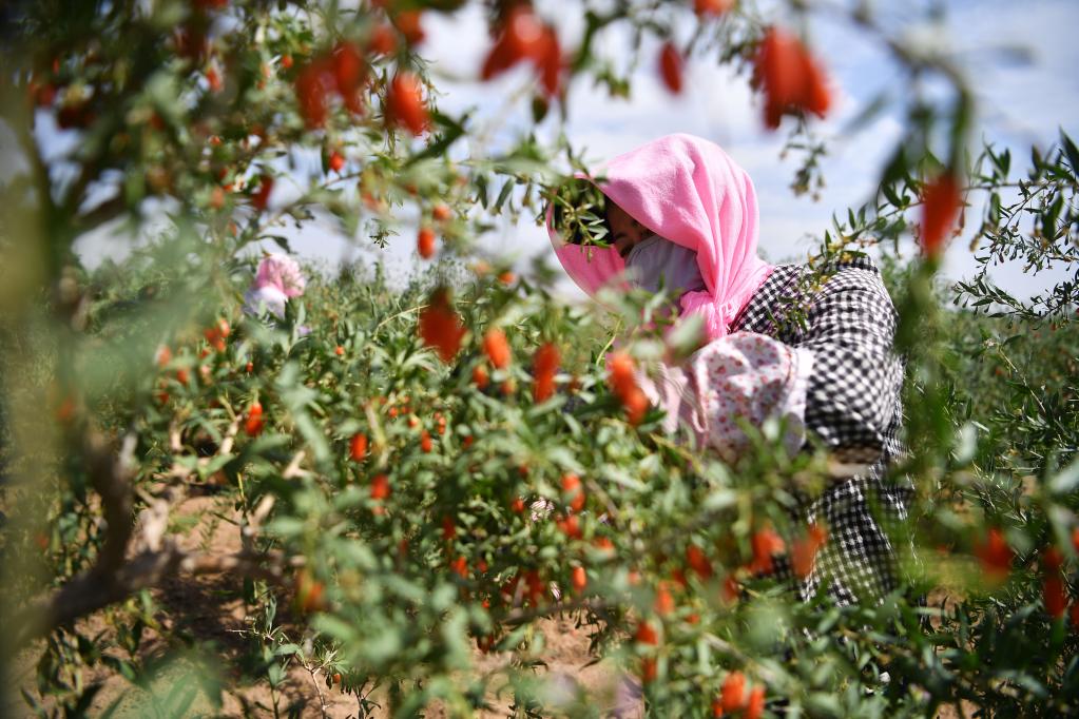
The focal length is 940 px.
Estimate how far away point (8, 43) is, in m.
0.813
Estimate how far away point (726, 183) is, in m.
1.474
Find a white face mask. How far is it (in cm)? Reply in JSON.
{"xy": [663, 267], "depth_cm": 150.3}
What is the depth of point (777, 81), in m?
0.772
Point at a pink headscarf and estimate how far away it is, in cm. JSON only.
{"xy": [686, 219], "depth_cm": 141.3}
